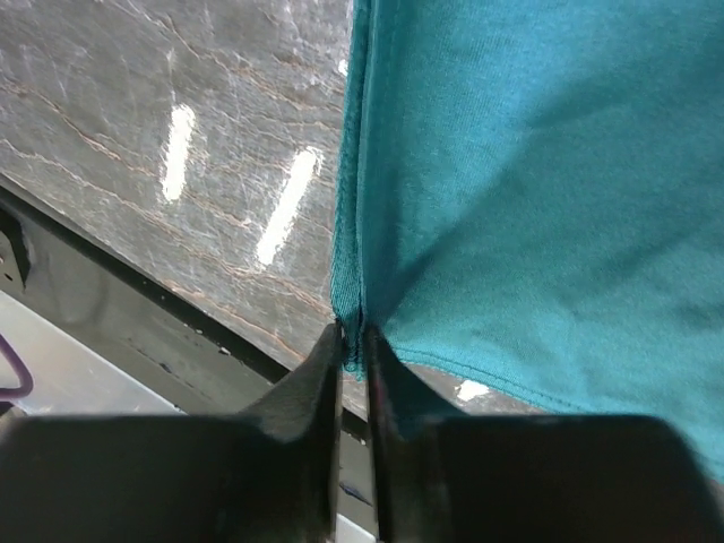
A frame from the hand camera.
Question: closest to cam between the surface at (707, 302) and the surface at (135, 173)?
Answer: the surface at (707, 302)

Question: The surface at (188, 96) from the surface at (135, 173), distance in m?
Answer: about 0.052 m

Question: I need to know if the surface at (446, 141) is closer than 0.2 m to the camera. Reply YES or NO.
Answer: YES

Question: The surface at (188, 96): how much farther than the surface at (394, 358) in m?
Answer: about 0.022 m

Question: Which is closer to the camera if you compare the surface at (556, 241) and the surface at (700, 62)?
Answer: the surface at (700, 62)

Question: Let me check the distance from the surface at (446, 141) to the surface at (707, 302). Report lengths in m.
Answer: about 0.090 m

